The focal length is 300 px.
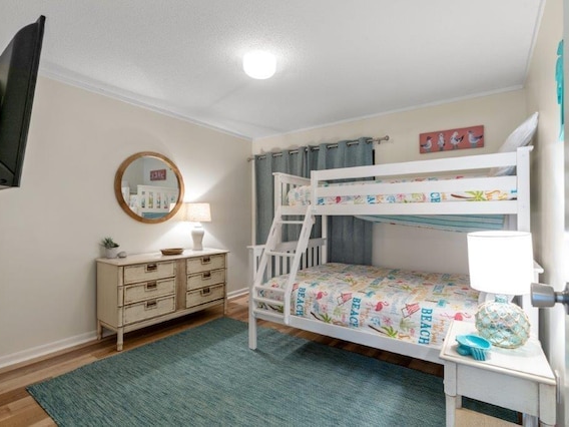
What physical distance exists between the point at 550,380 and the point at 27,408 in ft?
8.65

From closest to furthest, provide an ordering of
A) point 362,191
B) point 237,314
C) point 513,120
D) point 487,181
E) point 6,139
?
point 6,139 → point 487,181 → point 362,191 → point 513,120 → point 237,314

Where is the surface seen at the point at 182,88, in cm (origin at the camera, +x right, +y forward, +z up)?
(-94, 280, 116)

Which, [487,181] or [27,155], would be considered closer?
[487,181]

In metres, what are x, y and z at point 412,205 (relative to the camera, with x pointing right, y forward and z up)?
(0.90, 2.11, 0.05)

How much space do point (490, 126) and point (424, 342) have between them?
7.33ft

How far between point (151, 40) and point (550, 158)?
8.41ft

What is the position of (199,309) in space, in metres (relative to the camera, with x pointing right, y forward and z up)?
(-0.88, 3.16, -1.00)

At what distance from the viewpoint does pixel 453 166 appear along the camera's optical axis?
201 centimetres

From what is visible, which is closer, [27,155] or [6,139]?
[6,139]

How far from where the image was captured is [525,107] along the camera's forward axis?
266cm

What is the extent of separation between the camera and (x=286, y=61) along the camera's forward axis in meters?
2.30

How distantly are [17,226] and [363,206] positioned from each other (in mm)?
2692

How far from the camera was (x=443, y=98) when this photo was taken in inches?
118

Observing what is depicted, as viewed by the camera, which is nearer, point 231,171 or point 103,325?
point 103,325

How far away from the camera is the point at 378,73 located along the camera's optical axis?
2483mm

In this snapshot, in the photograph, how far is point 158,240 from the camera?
3.31 meters

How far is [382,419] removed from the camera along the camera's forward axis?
1674mm

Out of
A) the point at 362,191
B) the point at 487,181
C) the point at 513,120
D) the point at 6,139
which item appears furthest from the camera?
the point at 513,120

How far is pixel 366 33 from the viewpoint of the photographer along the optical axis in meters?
1.94

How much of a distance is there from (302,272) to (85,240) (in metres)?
1.99

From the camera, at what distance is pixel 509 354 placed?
1264mm

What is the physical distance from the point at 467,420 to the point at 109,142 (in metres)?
3.33
